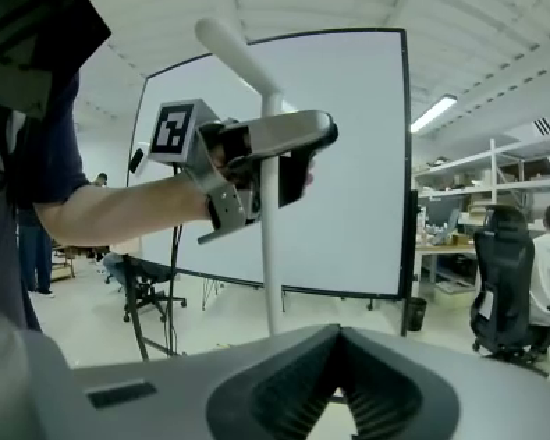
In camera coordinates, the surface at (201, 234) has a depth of 79.0 cm.
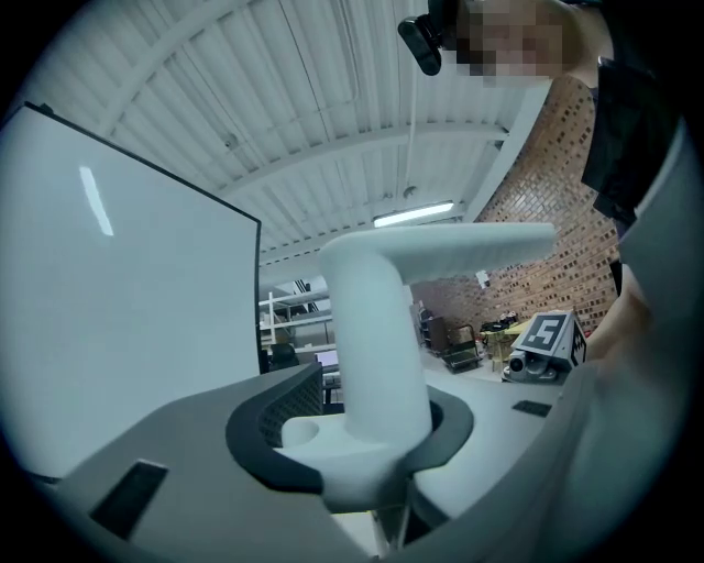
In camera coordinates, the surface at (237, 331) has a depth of 48.3 cm.
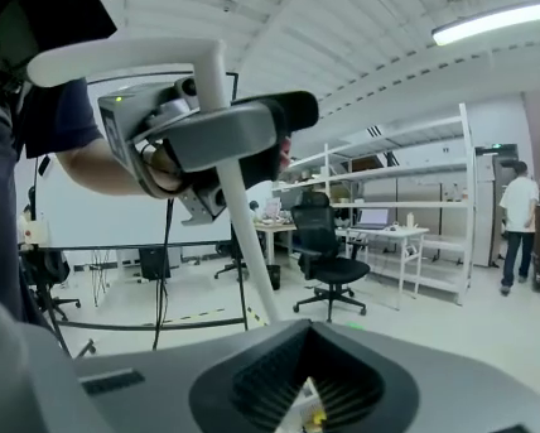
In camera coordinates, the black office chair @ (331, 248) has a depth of 180.5 cm.
